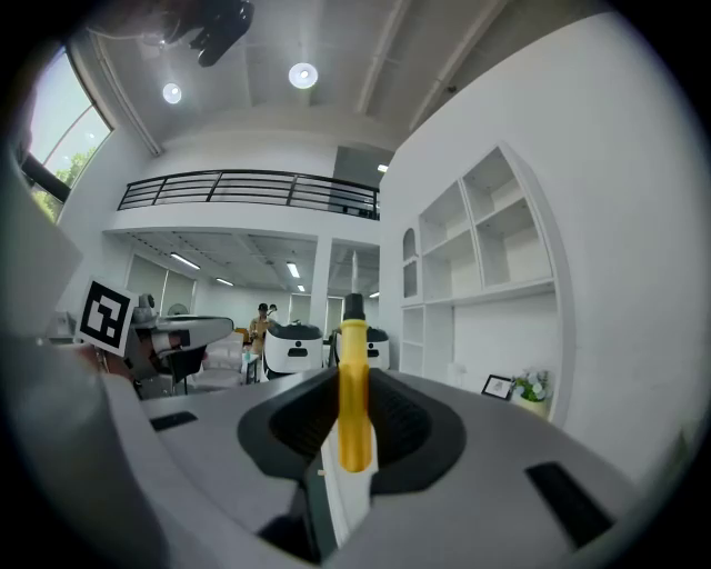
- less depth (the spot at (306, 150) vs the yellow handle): yellow handle
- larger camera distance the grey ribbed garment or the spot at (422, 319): not found
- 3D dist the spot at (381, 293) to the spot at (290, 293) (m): 5.02
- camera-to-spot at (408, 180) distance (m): 1.84
